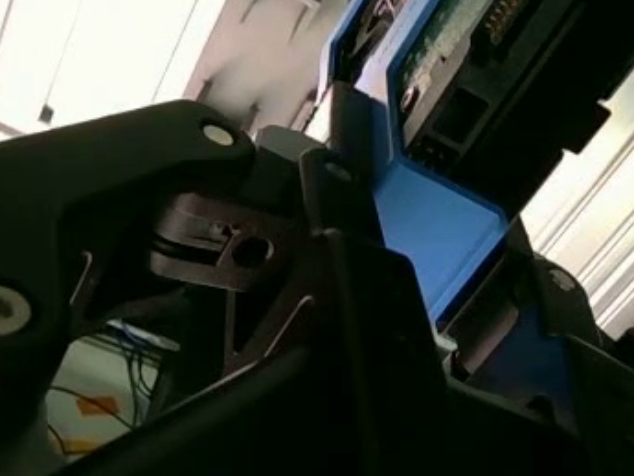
What's farther from the viewpoint: the spot at pixel x=539, y=348 or the spot at pixel x=48, y=15?
=> the spot at pixel x=48, y=15
closest to cam between the spot at pixel x=186, y=351 and the spot at pixel x=197, y=265?
=> the spot at pixel x=197, y=265
Determine whether the spot at pixel x=59, y=100 is located at a distance greater than 70 cm from the camera. Yes or no?
=> no
